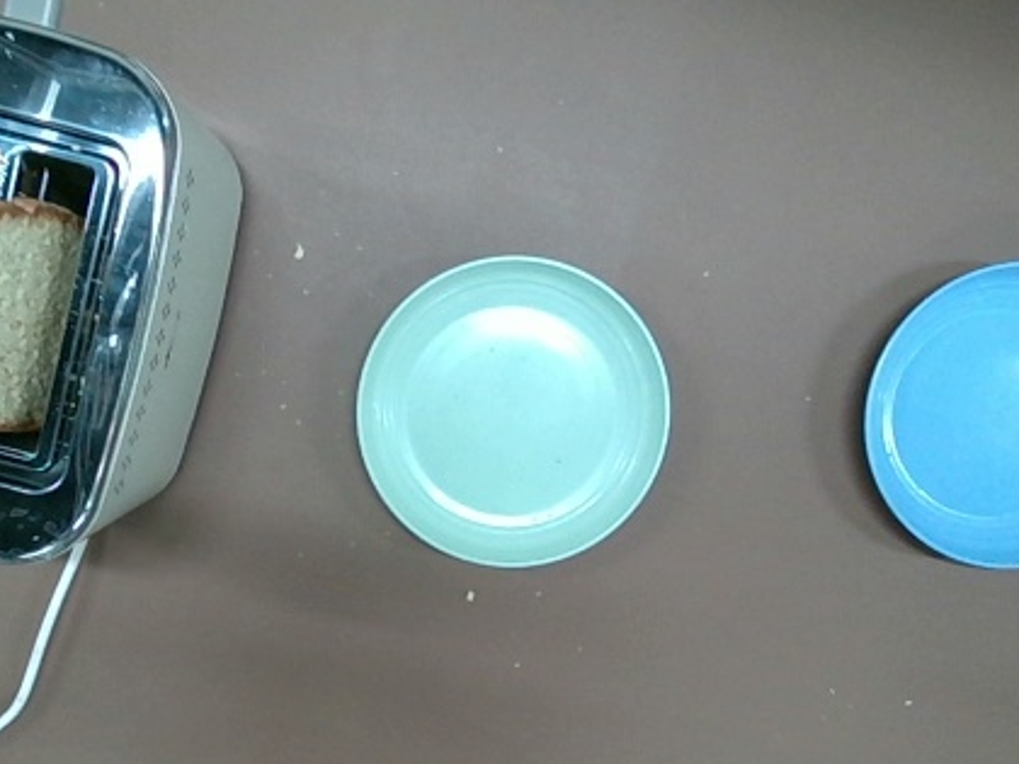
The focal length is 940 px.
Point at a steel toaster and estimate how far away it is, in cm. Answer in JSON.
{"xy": [8, 105], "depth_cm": 42.0}
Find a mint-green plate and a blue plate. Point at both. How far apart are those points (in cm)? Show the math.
Mint-green plate: at (515, 384), depth ≈ 61.1 cm
Blue plate: at (1017, 420), depth ≈ 61.0 cm
Difference across the image ≈ 33.0 cm
Depth difference = 61.1 - 61.0 = 0.1 cm
Distance = √(difference across the image² + depth difference²) = √(33.0² + 0.1²) = 33.0 cm
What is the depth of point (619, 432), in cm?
61.0
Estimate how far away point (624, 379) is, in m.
0.605
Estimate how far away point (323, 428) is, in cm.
62.2
